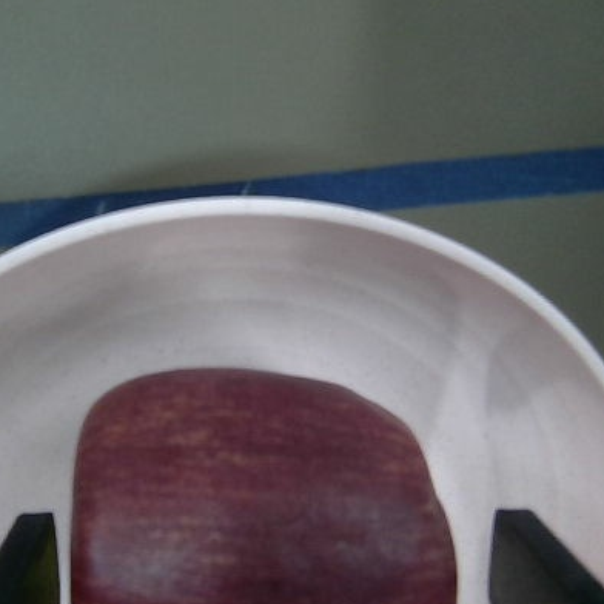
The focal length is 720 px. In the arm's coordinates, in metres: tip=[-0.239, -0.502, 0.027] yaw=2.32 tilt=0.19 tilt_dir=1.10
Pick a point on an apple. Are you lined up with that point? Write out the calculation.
Apple: at (264, 575)
Spot straight below the gripper: (259, 461)
Gap right in the picture ≈ -0.007 m
Gap up in the picture ≈ 0.024 m (as if seen from straight overhead; perspective puts the point's pixel below the landing spot)
Picture right, in the arm's axes = (cos(yaw), sin(yaw)) = (cos(2.32), sin(2.32)) = (-0.681, 0.732)
Picture up, in the arm's axes = (-sin(yaw), cos(yaw)) = (-0.732, -0.681)
Move = gap right × picture right + gap up × picture up = -0.007 × (-0.681, 0.732) + 0.024 × (-0.732, -0.681) = (-0.013, -0.021) m
Target = tip + move = (-0.239, -0.502) + (-0.013, -0.021) = (-0.252, -0.523) m
Length of the move = √((-0.013)² + (-0.021)²) = 0.025 m
Lined up (within 0.02 m)? 0.025 ≥ 0.02, so no
